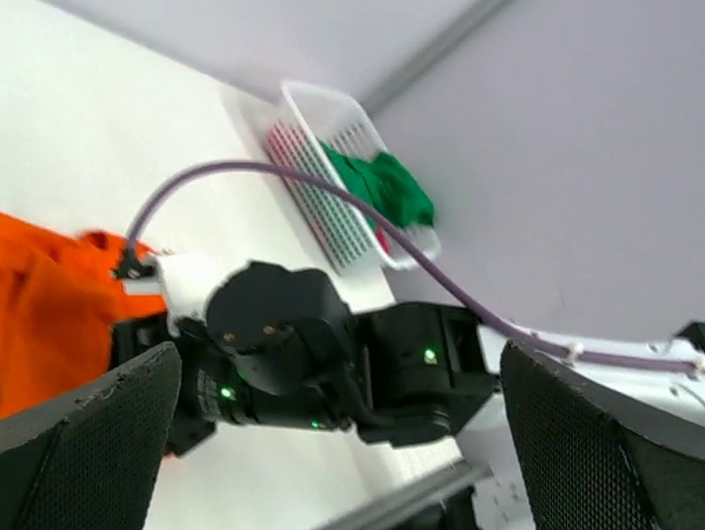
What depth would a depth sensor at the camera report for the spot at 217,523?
49.6 cm
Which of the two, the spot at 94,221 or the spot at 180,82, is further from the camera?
the spot at 180,82
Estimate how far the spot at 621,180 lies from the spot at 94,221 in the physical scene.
76.1 cm
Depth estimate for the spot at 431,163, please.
106.3 cm
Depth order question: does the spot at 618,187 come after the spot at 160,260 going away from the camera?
yep
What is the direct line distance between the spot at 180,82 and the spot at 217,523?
63.1 cm
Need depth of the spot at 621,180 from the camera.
85.8 cm
